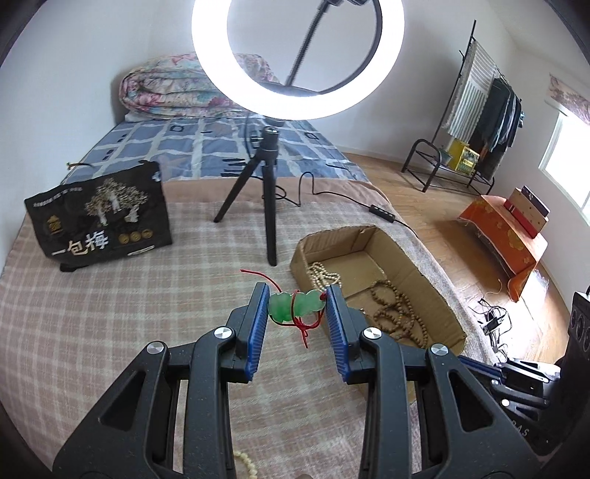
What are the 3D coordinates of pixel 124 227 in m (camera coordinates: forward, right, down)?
(0.256, -0.243, -0.007)

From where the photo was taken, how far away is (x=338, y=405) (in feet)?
0.68

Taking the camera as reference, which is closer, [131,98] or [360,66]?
[360,66]

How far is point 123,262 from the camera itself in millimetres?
276

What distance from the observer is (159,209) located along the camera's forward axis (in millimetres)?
275

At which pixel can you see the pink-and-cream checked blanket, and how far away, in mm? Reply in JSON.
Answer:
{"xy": [111, 313], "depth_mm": 212}

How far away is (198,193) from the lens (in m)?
0.44

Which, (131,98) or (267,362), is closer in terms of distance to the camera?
(267,362)

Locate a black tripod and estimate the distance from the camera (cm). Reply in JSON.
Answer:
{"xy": [269, 184], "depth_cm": 31.3}

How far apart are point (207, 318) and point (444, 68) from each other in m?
2.50

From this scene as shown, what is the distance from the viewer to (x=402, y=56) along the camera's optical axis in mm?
1268

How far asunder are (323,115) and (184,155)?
479 mm

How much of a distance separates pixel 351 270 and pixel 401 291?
95 mm

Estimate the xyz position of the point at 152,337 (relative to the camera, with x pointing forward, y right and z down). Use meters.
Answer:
(0.215, -0.175, 0.128)

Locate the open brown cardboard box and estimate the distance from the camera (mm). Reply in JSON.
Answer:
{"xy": [436, 297], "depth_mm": 290}

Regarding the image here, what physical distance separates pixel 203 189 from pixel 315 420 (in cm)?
45.6

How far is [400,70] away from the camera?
4.469 ft

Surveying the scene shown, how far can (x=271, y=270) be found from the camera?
1.126ft

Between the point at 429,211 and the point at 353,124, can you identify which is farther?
the point at 353,124

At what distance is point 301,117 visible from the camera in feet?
0.85
